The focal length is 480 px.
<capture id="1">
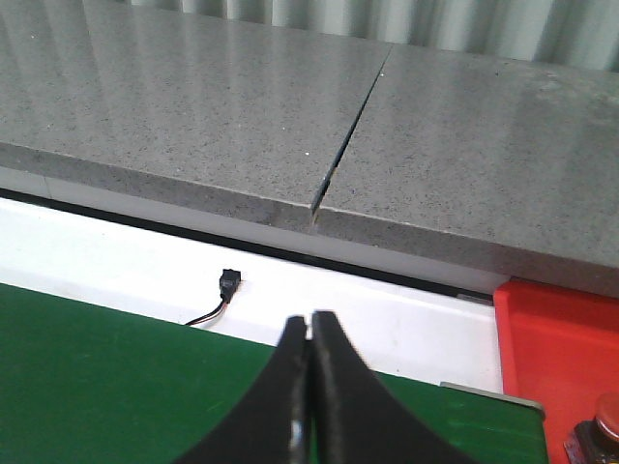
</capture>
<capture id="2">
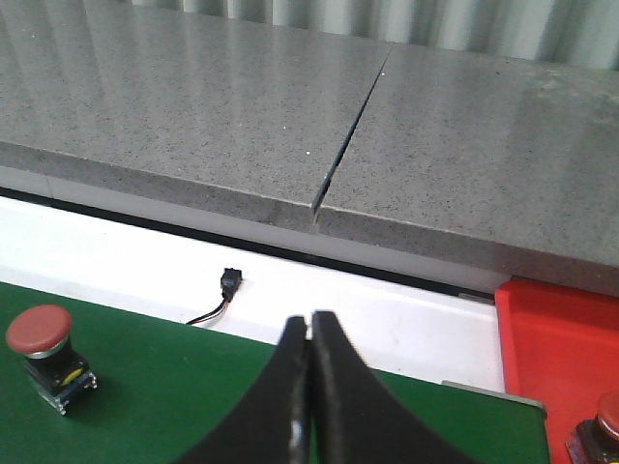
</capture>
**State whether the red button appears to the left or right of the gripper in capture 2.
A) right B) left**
B

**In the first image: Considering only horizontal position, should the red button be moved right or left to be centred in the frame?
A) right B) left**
B

